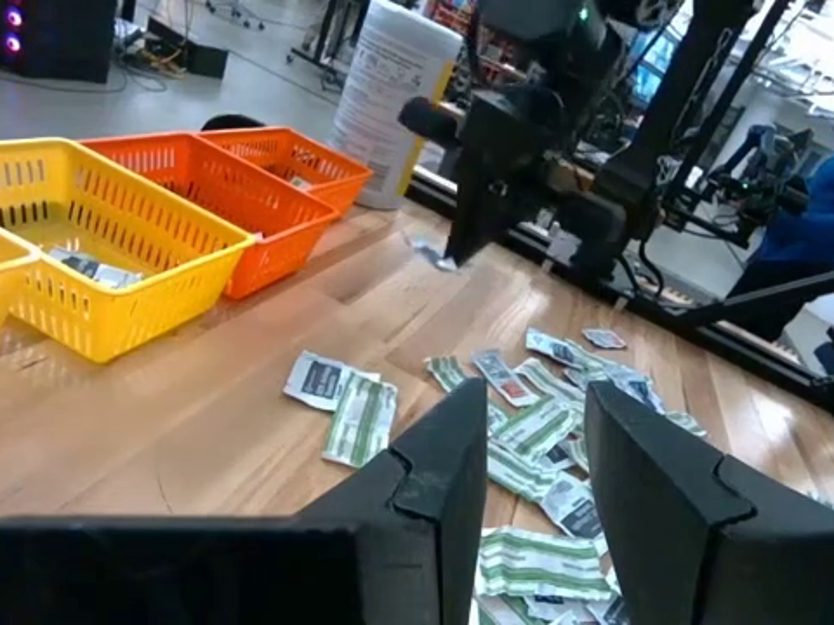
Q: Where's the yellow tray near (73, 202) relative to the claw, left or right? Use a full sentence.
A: To bring the tool in line with the yellow tray near (73, 202), nudge it left.
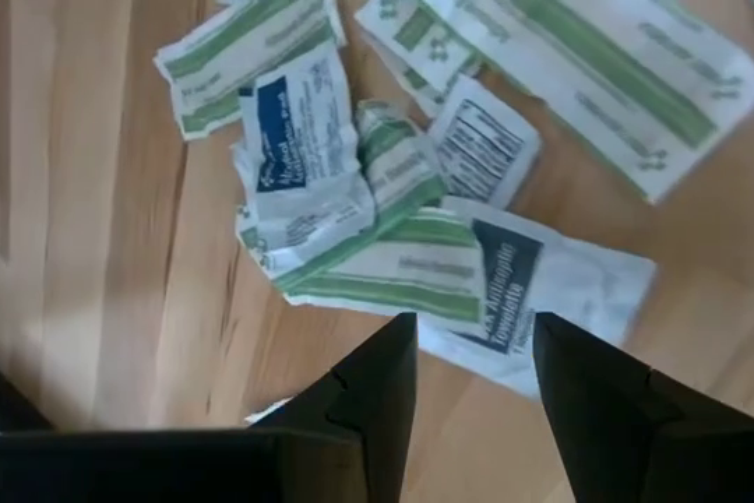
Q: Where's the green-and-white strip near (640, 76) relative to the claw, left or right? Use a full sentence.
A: To bring the tool in line with the green-and-white strip near (640, 76), nudge it right.
